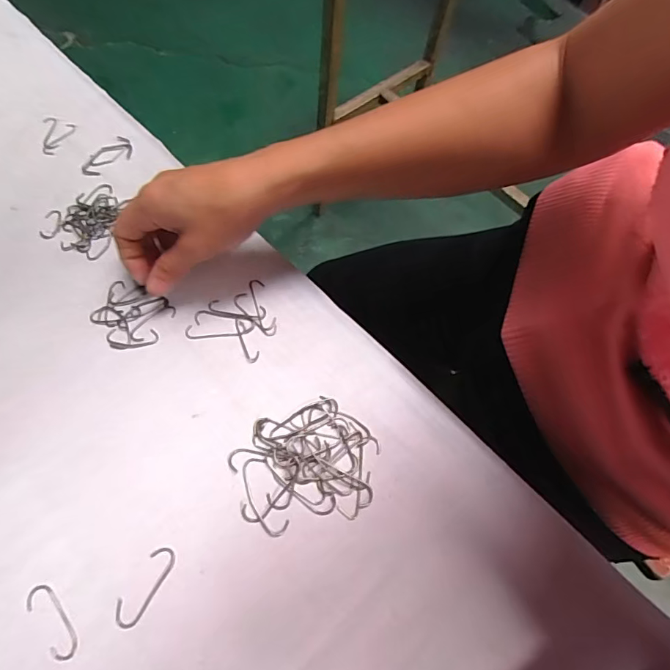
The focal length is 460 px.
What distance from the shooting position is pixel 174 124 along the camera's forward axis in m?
1.432

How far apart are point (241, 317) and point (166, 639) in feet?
0.658

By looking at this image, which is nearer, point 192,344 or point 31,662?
point 31,662

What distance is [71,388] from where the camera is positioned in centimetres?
30.6

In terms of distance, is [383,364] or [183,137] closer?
[383,364]

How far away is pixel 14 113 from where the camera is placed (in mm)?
408

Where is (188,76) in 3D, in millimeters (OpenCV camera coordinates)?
(-508, -894, 1535)

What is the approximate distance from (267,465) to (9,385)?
0.184m

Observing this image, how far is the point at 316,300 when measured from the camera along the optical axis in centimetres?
34.9

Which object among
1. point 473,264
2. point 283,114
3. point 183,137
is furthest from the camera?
point 283,114

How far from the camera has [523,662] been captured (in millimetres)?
265

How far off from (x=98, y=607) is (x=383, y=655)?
0.528 ft

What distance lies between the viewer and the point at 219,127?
1.464 metres

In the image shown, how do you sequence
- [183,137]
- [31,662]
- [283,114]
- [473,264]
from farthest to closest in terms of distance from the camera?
[283,114] → [183,137] → [473,264] → [31,662]

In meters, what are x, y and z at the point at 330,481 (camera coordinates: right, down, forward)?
(-0.003, 0.094, 0.295)

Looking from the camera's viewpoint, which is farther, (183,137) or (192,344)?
(183,137)

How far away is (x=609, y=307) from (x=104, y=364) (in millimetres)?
336

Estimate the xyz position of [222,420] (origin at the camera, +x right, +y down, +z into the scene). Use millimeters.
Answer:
(-76, 57, 306)

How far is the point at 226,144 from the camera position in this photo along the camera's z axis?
1.409 meters

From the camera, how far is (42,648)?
0.811 ft

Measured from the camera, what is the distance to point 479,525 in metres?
0.291

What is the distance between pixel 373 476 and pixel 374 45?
72.29 inches

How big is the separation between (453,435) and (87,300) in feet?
0.919
